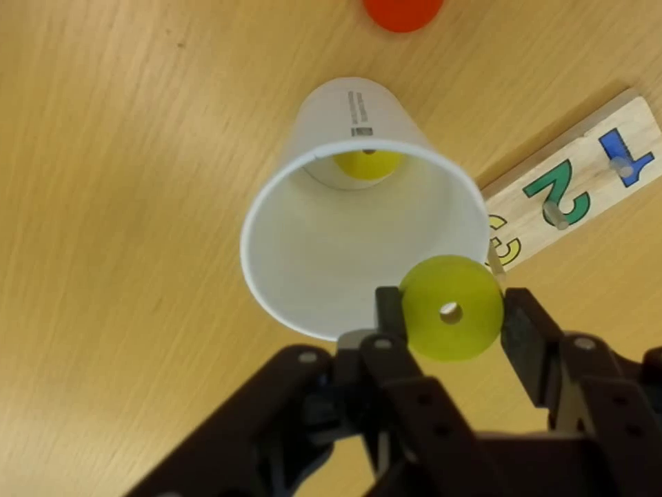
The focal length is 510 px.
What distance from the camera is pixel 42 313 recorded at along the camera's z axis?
0.341m

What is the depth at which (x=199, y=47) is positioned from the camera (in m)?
0.242

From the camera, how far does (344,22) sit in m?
0.236

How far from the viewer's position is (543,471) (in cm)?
8.5

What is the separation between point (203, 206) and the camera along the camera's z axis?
29.4cm

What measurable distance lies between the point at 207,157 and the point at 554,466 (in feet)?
0.767

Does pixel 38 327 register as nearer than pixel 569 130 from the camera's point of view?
No

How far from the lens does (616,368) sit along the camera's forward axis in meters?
0.111

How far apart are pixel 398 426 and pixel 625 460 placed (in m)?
0.037

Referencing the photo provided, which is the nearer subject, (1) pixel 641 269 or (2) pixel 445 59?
(2) pixel 445 59

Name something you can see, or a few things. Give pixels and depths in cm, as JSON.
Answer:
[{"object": "white cup", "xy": [340, 249], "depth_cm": 23.8}, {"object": "yellow tile", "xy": [452, 338], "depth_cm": 16.3}]

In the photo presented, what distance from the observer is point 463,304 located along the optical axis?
0.160 meters

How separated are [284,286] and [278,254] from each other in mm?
14

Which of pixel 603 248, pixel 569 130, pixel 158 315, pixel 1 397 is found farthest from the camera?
pixel 1 397

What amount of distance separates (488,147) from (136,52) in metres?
0.184

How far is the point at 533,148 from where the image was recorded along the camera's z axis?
0.903 feet

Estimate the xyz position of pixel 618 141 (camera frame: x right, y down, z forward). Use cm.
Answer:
(15.3, -5.7, 26.1)

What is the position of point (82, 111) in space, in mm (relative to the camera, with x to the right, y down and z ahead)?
(-123, -68, 261)
